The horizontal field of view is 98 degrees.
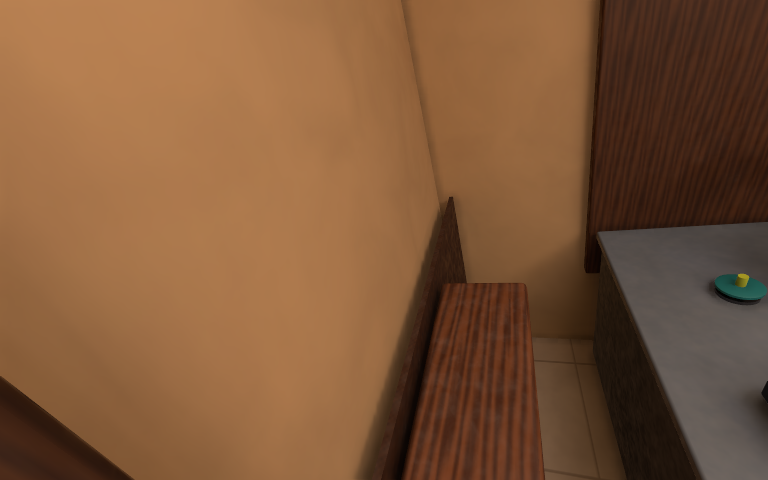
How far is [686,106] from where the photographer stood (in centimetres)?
123.6

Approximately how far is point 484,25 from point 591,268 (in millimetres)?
1256

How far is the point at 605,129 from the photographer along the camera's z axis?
4.426 feet

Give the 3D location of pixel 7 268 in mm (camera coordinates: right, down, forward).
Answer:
(-296, 22, 262)

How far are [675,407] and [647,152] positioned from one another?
974 millimetres

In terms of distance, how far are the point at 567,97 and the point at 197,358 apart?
5.099 ft

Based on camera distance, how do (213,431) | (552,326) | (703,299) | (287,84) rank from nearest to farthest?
(213,431) → (287,84) → (703,299) → (552,326)

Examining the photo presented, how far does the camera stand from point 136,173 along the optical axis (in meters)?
0.356

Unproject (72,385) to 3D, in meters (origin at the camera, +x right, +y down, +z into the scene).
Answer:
(-0.276, 0.129, 0.295)

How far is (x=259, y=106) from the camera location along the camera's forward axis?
539 mm

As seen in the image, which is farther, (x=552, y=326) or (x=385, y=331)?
(x=552, y=326)

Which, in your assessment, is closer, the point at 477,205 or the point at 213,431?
the point at 213,431

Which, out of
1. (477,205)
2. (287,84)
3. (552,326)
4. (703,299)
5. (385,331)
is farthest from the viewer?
(552,326)

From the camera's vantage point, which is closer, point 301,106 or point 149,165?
point 149,165

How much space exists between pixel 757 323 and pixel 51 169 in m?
1.630

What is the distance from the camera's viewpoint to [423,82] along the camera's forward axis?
1487 millimetres

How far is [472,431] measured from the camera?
78.4 cm

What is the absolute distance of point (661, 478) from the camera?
3.401ft

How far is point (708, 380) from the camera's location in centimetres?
91.5

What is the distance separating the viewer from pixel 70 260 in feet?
0.982

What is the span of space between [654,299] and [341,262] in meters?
1.144

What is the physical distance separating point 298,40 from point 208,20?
0.753 ft

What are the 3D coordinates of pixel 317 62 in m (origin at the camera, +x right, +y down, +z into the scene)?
(-0.143, -0.381, 0.715)
